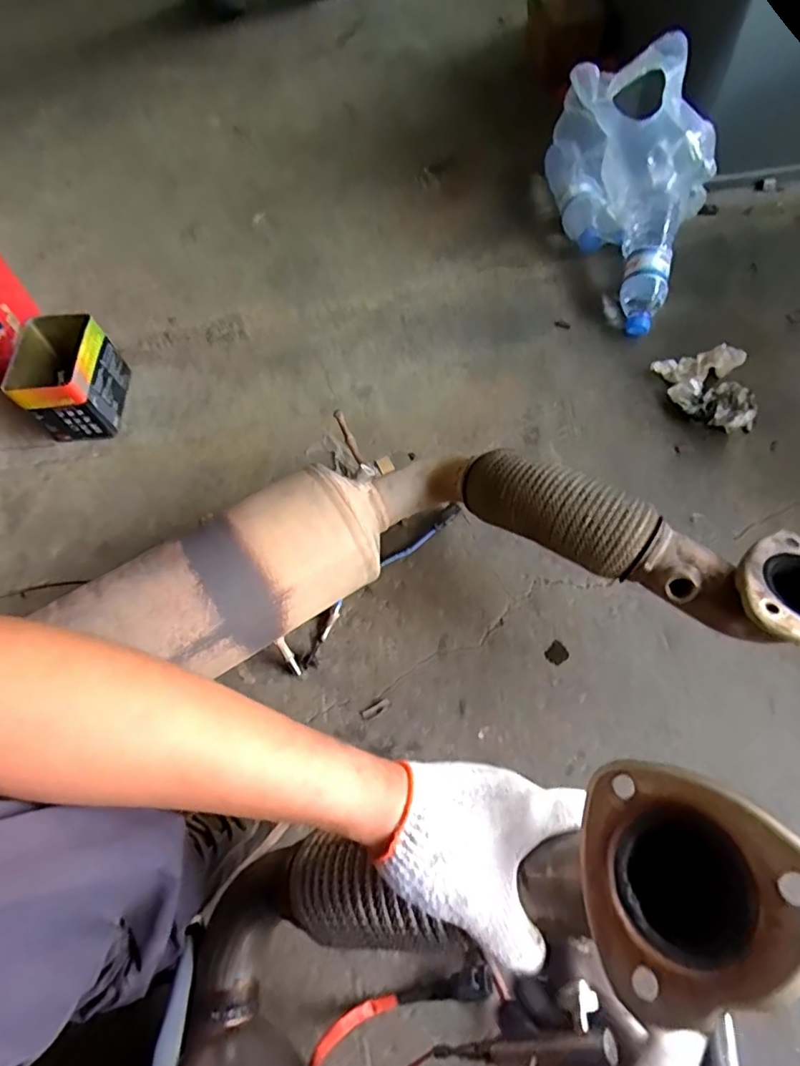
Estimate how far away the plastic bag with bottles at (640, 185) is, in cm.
81.3
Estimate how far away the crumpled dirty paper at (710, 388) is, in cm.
74.7
